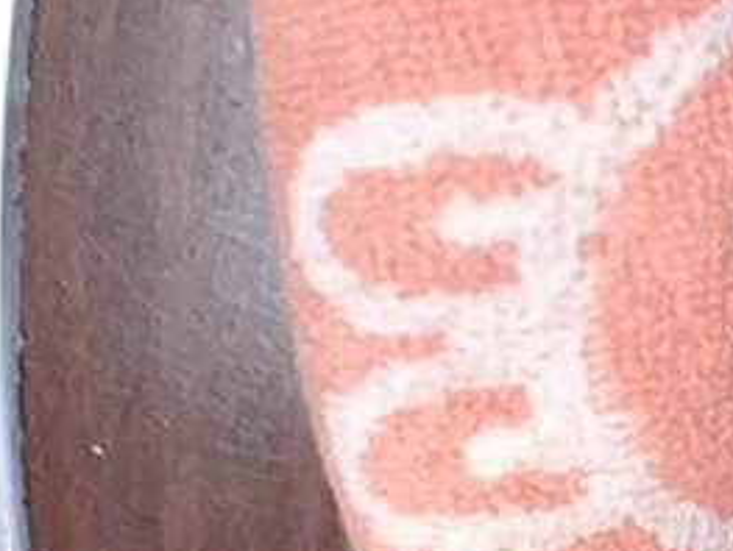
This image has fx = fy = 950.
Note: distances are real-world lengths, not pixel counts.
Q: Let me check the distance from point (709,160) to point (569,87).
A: 0.012 meters
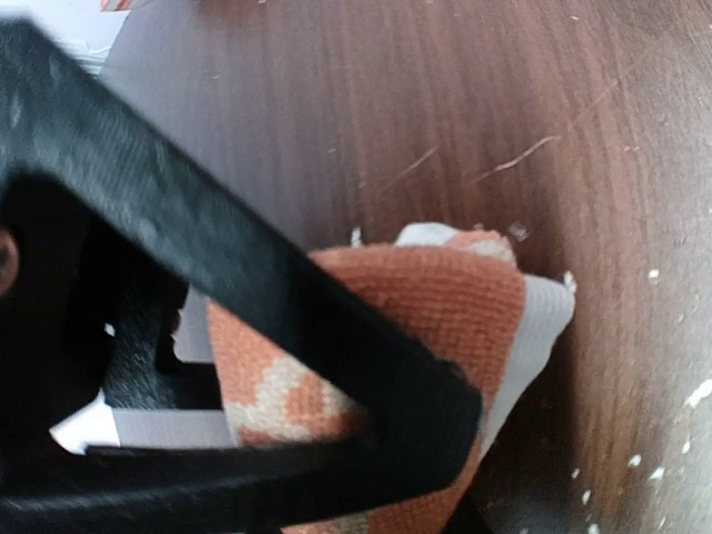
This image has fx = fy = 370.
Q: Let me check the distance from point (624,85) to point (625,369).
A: 0.065 meters
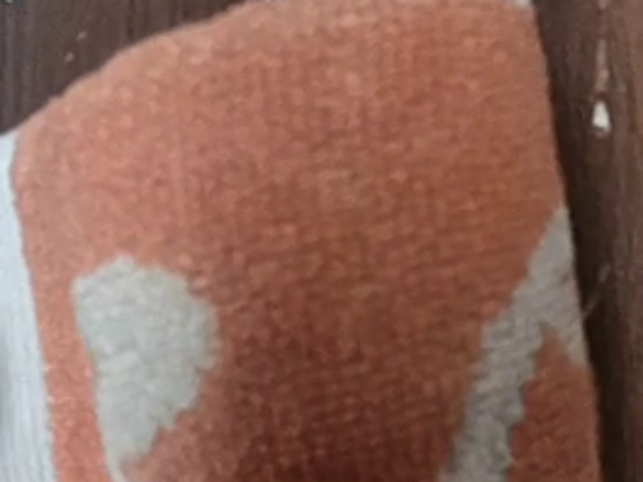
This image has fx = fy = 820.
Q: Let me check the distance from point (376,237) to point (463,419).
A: 0.017 meters
